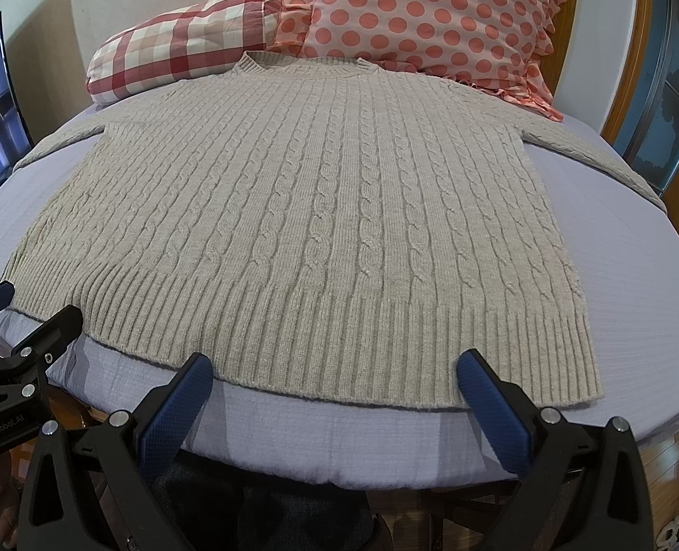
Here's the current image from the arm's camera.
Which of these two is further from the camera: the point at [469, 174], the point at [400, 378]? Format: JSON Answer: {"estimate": "point at [469, 174]"}
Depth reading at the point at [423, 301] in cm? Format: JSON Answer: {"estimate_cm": 14.5}
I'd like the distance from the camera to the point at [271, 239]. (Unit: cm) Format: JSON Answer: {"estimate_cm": 16.4}
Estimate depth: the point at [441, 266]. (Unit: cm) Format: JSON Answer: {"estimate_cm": 15.9}
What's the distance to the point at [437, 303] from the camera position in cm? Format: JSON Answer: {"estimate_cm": 14.5}
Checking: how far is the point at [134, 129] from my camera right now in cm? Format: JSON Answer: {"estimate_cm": 26.2}
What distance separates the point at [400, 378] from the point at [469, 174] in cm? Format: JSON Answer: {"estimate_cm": 17.9}
